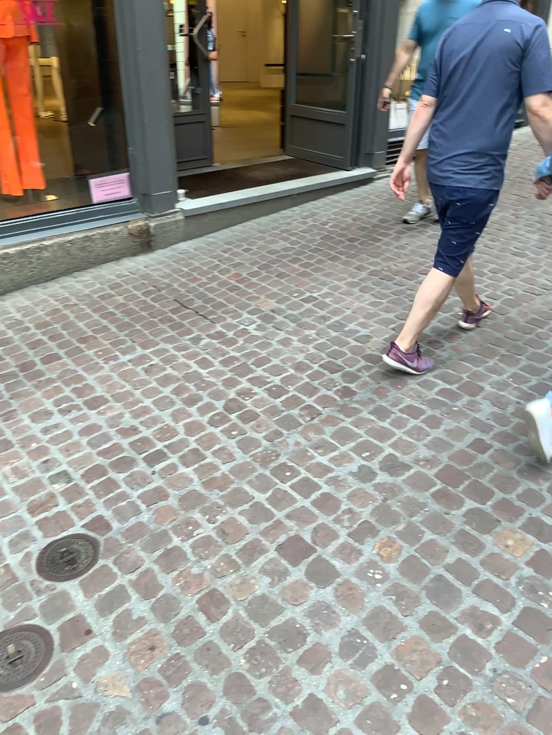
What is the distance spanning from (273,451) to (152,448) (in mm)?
488

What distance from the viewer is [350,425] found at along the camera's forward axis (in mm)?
2535

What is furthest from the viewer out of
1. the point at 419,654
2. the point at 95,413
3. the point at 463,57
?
the point at 95,413

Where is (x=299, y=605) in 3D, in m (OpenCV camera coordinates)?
(0.07, 0.72, 1.78)

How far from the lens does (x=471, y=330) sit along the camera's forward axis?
3.18 m

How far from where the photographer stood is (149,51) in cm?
381

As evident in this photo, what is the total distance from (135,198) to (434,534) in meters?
3.15

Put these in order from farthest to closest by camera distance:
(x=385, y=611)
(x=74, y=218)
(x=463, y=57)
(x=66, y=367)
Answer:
(x=74, y=218), (x=66, y=367), (x=463, y=57), (x=385, y=611)

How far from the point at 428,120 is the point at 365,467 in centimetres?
149

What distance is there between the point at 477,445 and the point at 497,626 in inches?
31.8

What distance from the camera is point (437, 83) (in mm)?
2512

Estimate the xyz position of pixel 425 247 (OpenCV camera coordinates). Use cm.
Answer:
(103, -77, 418)

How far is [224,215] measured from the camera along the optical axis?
15.1 feet

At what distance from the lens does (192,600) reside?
182cm

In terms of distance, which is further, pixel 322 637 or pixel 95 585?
pixel 95 585

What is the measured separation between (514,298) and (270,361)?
1505 mm

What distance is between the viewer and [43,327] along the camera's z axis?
11.1ft

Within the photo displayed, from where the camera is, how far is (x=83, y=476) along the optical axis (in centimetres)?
232

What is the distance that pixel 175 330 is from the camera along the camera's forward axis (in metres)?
3.30

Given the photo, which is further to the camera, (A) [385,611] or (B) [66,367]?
(B) [66,367]

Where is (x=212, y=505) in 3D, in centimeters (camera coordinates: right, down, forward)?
(-22, 52, 217)

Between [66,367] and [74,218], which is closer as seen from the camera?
[66,367]

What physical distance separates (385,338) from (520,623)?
1658 millimetres
